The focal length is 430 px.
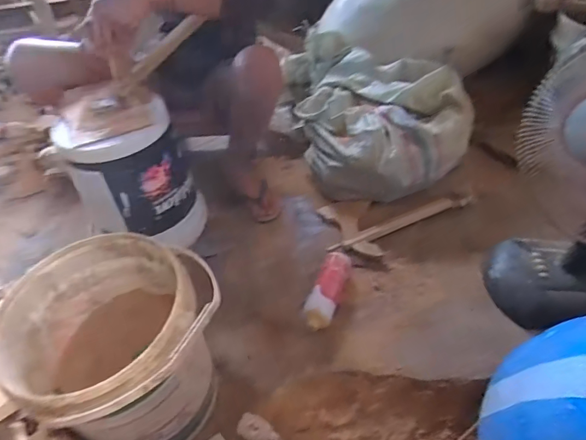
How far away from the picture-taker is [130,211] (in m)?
1.02

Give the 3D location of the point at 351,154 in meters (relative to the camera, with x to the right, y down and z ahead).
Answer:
(0.158, -0.176, 1.154)

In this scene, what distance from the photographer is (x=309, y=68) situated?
137.9cm

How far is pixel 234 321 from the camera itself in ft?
2.94

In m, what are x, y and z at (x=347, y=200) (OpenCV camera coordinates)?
(0.156, -0.055, 1.224)

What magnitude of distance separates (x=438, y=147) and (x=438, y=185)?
112 millimetres

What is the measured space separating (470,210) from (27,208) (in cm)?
135.8

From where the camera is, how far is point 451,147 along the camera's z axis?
3.652ft

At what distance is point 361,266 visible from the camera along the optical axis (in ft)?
3.46

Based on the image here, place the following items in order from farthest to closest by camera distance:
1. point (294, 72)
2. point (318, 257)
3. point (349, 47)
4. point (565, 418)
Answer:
point (294, 72) > point (349, 47) > point (318, 257) > point (565, 418)

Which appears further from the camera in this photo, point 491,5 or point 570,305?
point 491,5

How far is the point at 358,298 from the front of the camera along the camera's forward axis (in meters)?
1.01

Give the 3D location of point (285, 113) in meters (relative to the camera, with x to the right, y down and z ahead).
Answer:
(-0.025, -0.370, 1.478)

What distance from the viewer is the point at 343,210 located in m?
1.24

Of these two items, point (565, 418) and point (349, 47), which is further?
point (349, 47)

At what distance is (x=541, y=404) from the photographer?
1.704ft

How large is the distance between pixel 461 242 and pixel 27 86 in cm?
190.7

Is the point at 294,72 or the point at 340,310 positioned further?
the point at 294,72

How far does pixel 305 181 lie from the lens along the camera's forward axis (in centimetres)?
142.9

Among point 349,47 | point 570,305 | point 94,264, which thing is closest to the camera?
point 94,264

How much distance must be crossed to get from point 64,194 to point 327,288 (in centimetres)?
94.0

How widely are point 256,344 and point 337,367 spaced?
18.3cm

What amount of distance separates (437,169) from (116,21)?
0.81m
